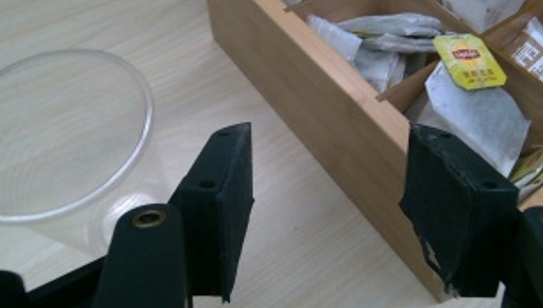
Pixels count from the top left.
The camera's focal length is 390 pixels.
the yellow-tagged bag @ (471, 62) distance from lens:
171mm.
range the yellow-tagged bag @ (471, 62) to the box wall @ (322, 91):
71mm.
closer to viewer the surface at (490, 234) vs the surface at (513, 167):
The surface at (490, 234).
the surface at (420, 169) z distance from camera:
93mm.
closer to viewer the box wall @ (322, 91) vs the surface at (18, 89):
The surface at (18, 89).
